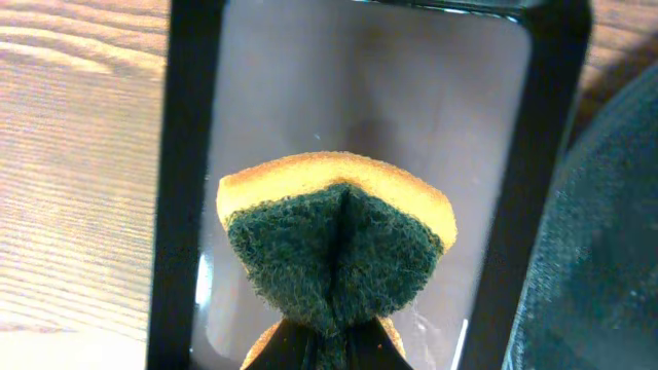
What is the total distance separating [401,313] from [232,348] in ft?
0.373

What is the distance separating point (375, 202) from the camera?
2.97 inches

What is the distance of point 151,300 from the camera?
0.177 m

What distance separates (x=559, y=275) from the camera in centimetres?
19.1

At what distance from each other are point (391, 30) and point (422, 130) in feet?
0.188

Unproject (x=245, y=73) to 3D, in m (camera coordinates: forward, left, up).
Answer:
(0.194, 0.051, 0.065)

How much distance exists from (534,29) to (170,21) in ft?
0.598

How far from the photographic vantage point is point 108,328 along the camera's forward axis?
23.1 centimetres

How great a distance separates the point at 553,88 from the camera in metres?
0.159

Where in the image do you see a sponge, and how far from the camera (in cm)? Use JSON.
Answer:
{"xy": [339, 242], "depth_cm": 7.7}

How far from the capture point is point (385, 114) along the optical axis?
0.189 m

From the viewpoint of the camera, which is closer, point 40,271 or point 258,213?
point 258,213

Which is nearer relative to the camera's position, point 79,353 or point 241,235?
point 241,235

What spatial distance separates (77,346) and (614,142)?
366 millimetres

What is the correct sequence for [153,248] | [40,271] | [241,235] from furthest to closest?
1. [40,271]
2. [153,248]
3. [241,235]

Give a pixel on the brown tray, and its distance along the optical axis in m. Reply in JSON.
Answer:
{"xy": [360, 103], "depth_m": 0.190}

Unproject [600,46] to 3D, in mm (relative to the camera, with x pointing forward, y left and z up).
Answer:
(175, -142, 74)

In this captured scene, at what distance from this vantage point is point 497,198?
189mm

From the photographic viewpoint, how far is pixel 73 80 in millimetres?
208
